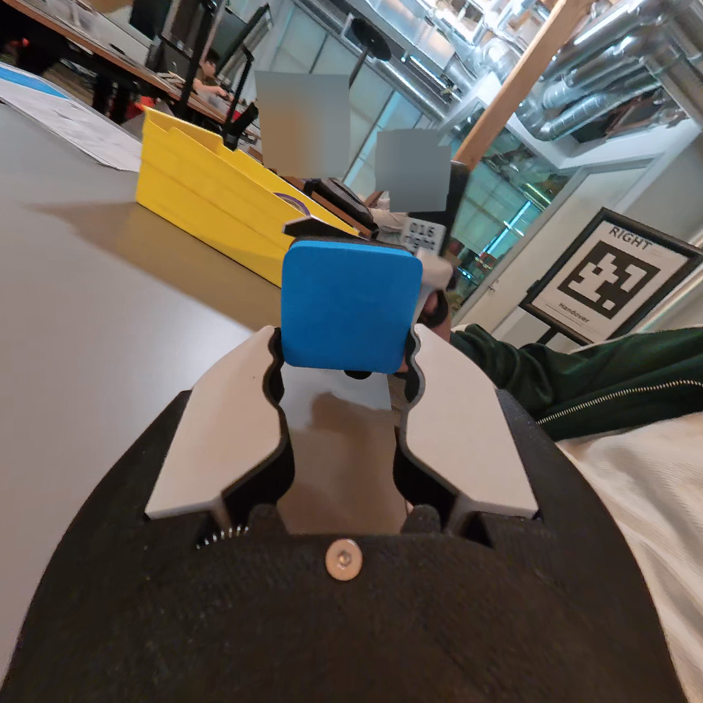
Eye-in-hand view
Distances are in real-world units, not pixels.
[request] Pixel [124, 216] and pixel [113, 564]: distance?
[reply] 39.4 centimetres
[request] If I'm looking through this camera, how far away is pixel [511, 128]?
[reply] 357.8 centimetres
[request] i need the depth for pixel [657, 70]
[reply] 192.2 centimetres
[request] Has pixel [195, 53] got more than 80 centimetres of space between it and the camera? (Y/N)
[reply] Y
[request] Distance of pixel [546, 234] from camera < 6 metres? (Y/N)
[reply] Y
